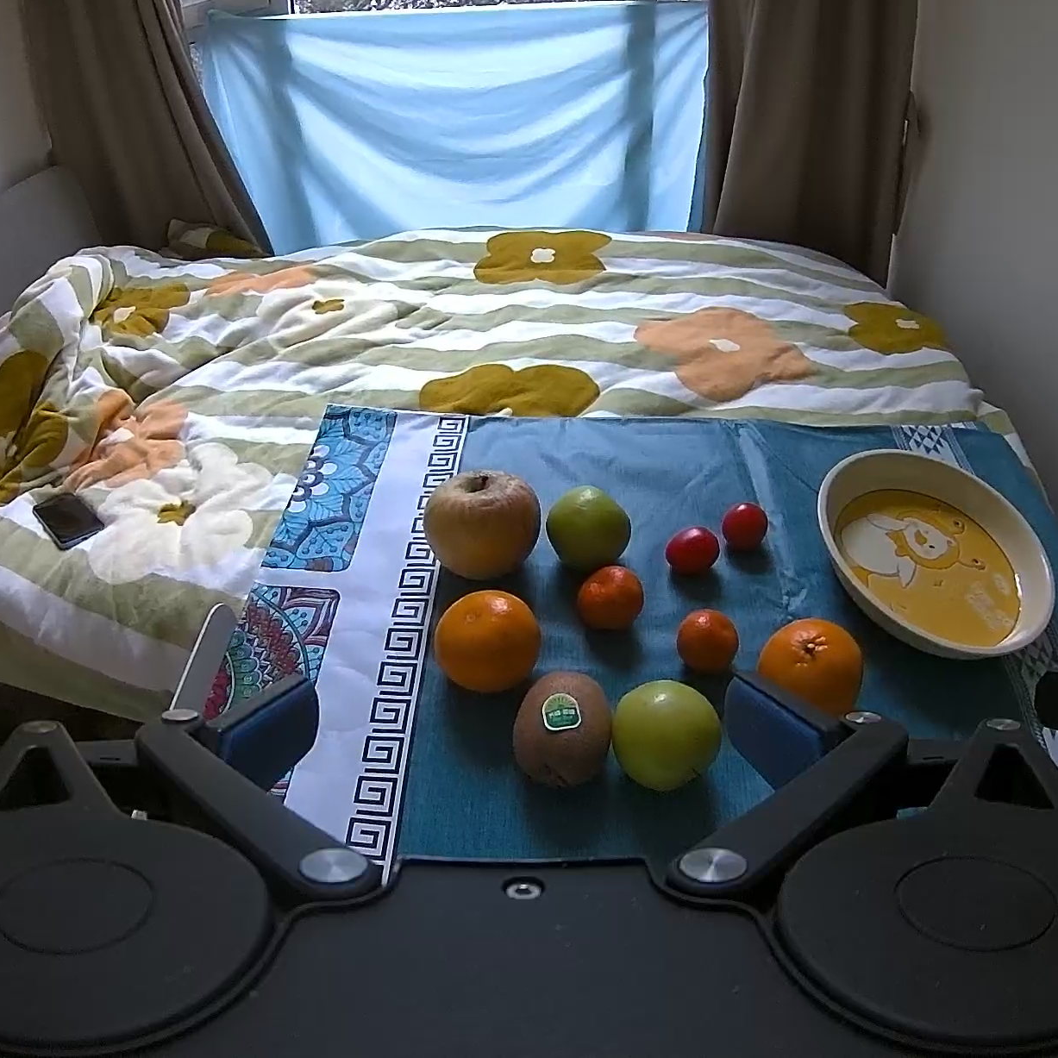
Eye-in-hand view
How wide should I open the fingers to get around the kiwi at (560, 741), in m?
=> About 0.048 meters
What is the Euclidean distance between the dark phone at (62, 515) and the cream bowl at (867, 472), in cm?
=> About 98.9 centimeters
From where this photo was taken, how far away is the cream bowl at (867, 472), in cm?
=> About 45.6 centimeters
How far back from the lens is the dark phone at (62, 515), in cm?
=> About 75.8 centimeters
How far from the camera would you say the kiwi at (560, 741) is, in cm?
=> About 30.2 centimeters
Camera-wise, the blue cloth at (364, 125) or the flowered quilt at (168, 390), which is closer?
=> The flowered quilt
